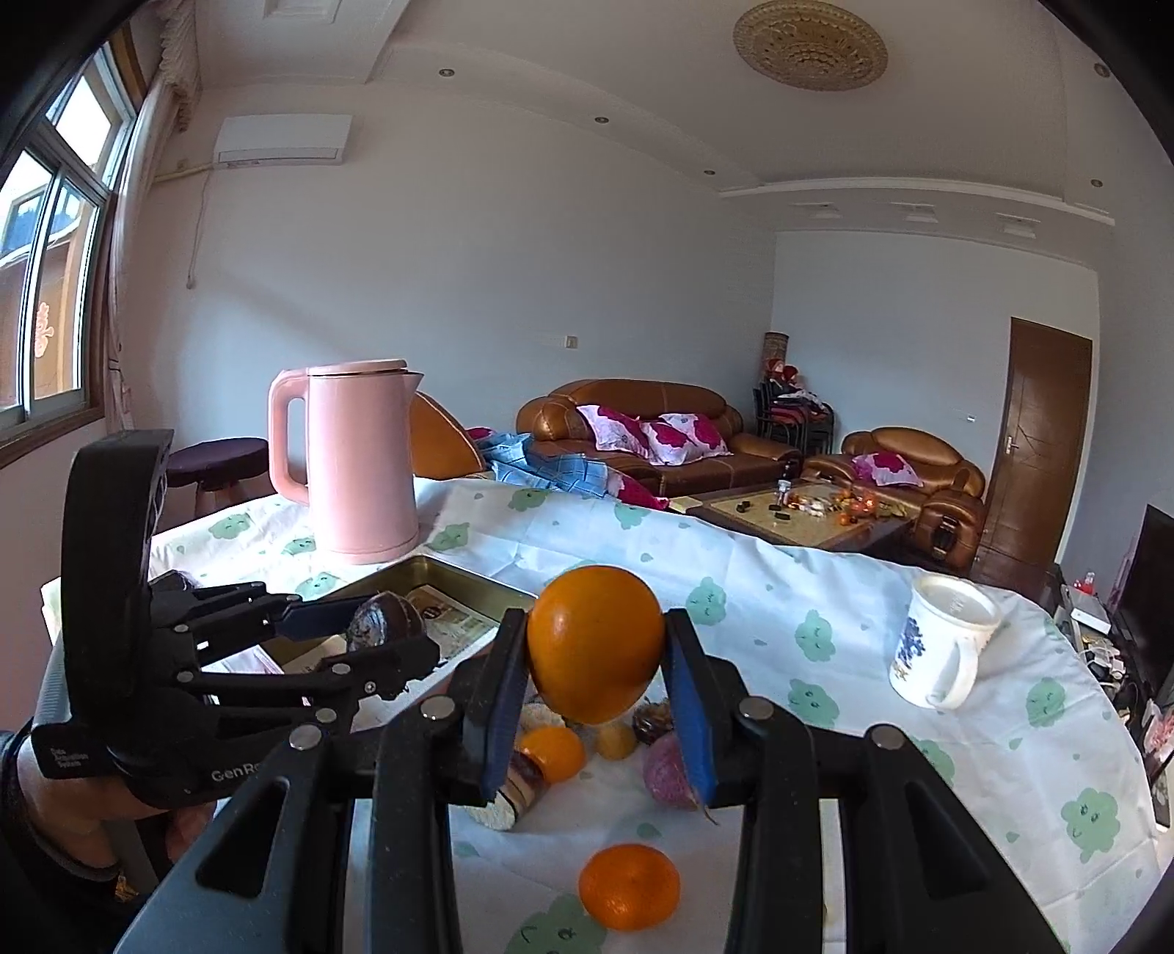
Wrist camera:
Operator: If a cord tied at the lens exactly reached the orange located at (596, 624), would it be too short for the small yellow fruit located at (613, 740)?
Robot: Yes
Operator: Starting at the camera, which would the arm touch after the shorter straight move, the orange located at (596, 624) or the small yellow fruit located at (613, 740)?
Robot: The orange
